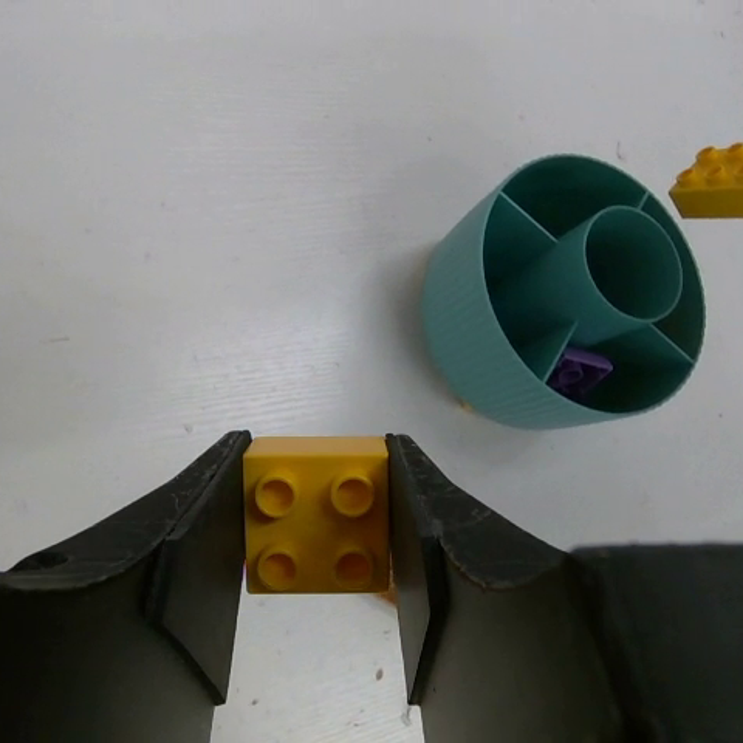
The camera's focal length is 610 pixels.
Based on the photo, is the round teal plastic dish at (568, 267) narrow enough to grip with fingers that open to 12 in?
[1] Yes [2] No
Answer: [1]
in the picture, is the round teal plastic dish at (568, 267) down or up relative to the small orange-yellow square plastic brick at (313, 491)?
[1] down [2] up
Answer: [2]
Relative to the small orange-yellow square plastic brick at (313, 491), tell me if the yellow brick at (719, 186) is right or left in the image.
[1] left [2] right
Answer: [2]
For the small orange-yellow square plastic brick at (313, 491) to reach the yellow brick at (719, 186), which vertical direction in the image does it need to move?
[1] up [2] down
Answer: [1]
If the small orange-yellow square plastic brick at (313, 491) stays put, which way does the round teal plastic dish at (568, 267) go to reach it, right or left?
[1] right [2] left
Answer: [2]
